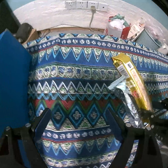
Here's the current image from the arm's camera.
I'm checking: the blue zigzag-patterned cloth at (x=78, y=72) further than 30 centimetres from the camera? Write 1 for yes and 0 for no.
0
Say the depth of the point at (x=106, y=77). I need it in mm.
That's 175 millimetres.
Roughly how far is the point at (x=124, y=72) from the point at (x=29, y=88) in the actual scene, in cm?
My estimate is 21.9 centimetres.
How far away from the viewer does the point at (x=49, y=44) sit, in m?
0.168 metres, roughly.
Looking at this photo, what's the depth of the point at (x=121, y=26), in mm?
I'd say 405 millimetres.
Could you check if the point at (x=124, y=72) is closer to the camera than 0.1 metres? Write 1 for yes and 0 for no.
0
